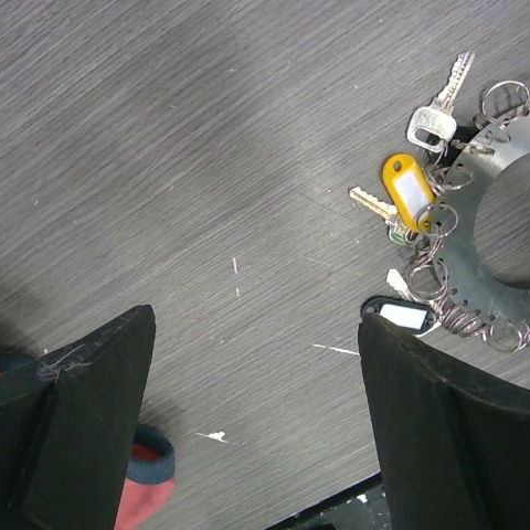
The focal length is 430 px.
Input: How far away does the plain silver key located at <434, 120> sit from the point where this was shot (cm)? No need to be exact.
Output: 23 centimeters
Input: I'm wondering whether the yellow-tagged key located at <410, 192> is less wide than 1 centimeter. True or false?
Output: false
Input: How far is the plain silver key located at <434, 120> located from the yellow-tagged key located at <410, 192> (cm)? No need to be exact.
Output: 4 centimeters
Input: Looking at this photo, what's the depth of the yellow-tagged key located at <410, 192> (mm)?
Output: 245 millimeters
